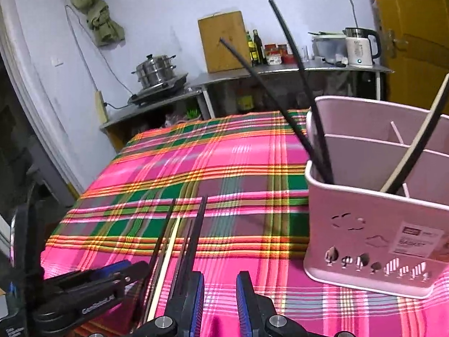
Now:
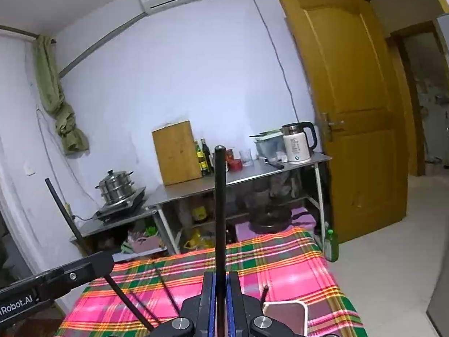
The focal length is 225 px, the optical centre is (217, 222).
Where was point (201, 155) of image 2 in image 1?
[253, 45]
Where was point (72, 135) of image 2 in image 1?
[106, 27]
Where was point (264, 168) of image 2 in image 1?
[321, 66]
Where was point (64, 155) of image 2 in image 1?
[97, 47]
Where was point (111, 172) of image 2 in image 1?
[150, 56]
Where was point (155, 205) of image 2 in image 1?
[200, 86]
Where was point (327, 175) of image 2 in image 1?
[385, 90]
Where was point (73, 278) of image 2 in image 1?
moved
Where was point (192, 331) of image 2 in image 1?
on the gripper
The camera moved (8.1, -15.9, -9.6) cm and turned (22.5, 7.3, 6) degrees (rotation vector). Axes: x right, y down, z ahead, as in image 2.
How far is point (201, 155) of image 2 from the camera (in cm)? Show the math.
Match in image 1: (253, 45)
Lens distortion: too large to triangulate
Estimated depth ≈ 158.8 cm
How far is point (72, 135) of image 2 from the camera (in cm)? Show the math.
Match in image 1: (106, 27)
Lens distortion: too large to triangulate
Estimated depth ≈ 143.7 cm
